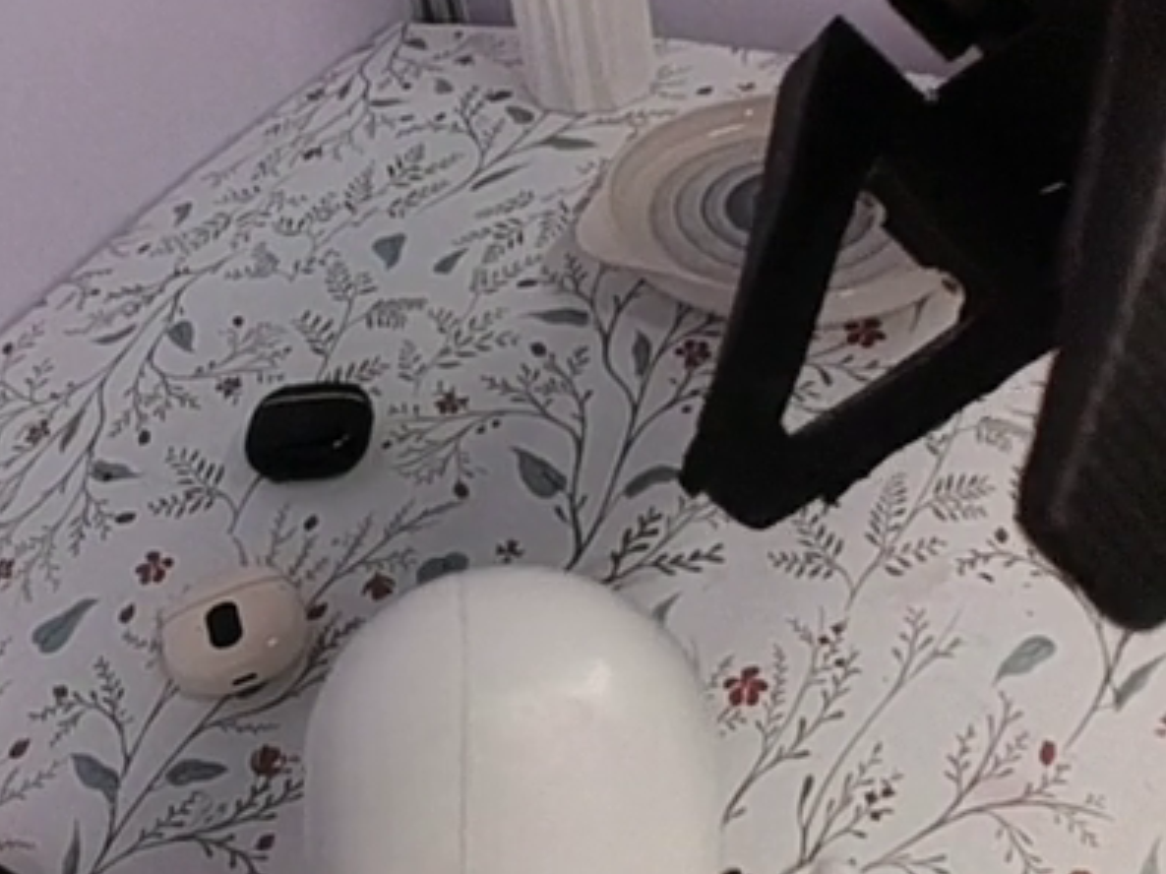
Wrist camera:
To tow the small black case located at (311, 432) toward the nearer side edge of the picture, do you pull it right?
No
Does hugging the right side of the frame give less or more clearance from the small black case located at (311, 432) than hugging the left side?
More
